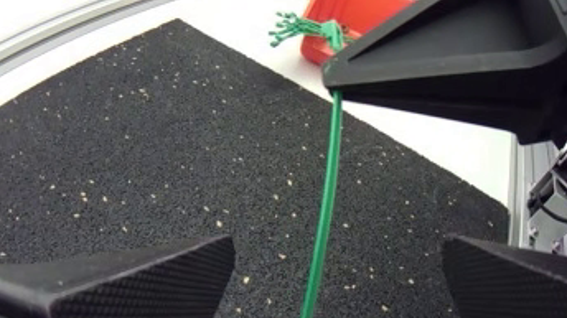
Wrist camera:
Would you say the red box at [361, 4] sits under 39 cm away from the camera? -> No.
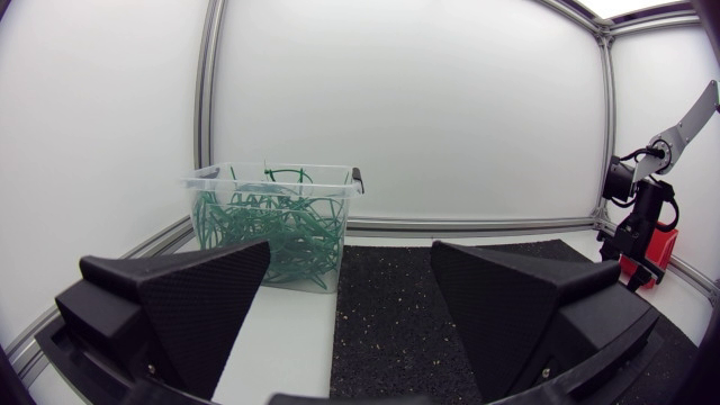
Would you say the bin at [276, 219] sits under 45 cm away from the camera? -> Yes.
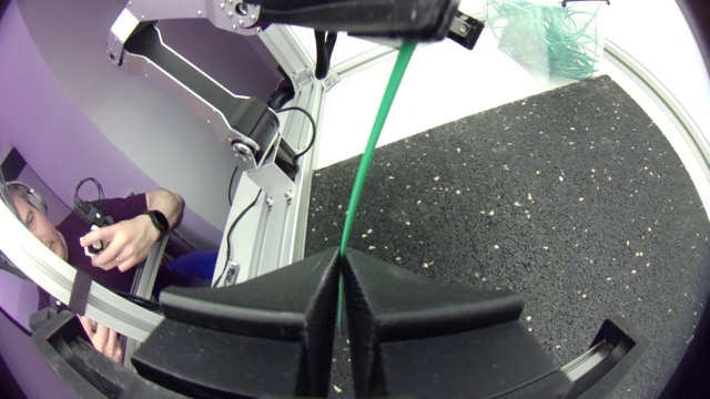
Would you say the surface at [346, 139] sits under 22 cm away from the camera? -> No.
